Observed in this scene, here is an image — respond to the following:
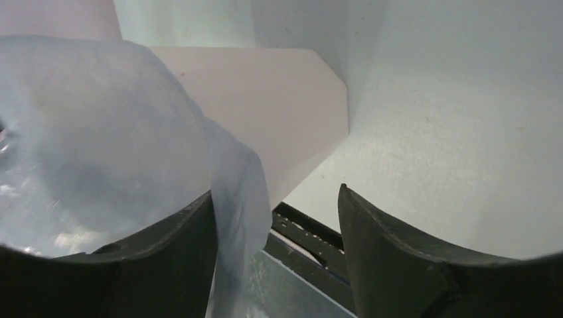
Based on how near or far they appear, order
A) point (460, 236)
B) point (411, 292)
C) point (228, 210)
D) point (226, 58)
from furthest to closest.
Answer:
point (460, 236), point (226, 58), point (228, 210), point (411, 292)

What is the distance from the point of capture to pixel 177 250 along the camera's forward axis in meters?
0.081

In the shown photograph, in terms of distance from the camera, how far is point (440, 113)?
0.284m

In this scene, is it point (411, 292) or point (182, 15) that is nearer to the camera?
point (411, 292)

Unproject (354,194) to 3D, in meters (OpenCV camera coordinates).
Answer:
(0.032, 0.016, 0.130)

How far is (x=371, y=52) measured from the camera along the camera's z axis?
308 mm

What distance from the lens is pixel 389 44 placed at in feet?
0.959

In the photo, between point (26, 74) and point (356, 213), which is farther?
point (26, 74)

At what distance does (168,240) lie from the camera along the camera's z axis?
7.9cm

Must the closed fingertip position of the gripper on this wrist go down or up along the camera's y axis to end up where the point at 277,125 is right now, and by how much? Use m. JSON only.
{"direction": "up", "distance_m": 0.045}

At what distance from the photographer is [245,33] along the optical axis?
0.418m

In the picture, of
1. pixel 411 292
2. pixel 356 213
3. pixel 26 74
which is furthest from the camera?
pixel 26 74

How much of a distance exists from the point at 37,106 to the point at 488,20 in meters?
0.338

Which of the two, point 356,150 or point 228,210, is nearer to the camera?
point 228,210

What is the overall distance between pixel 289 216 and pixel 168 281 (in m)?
0.446

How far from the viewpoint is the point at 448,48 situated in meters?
0.260

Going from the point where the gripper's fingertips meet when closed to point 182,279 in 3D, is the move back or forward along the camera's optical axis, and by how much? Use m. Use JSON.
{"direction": "back", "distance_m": 0.064}

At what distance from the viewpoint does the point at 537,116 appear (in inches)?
9.28

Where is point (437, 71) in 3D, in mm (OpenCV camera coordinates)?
(147, -84, 272)

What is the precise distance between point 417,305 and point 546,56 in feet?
0.850

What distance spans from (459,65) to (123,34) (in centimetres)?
72.3

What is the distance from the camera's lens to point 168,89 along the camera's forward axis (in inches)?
7.50

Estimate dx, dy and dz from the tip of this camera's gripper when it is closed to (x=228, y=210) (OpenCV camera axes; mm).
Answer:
(-25, 8, -10)

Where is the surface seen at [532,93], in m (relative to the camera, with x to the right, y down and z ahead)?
(0.204, -0.054, 0.232)

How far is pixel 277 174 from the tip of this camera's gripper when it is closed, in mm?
93

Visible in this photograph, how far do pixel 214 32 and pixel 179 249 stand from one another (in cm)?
45.3

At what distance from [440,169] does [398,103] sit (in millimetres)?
84
